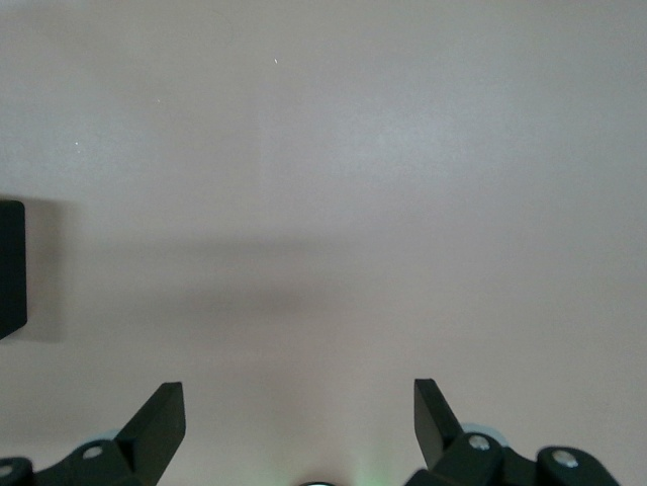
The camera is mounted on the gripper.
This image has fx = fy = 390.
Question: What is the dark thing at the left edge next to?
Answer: It is next to a soft shadow on the pale surface, just to its right.

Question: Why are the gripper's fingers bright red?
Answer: They aren't red; the gripper's fingers are black.

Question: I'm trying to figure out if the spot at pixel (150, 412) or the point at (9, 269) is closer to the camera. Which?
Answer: spot at pixel (150, 412)

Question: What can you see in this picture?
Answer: There are two black gripper fingers at the bottom, a black object at the left edge, part of a small dark object at the bottom edge, and a plain pale grey surface.

